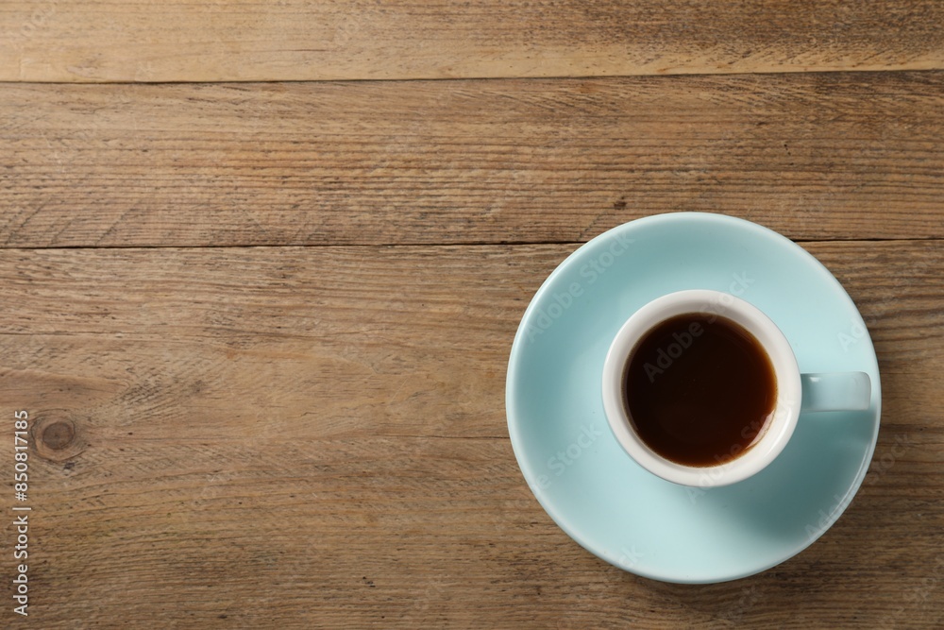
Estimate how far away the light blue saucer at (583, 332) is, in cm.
61.1
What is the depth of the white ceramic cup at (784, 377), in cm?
59.0
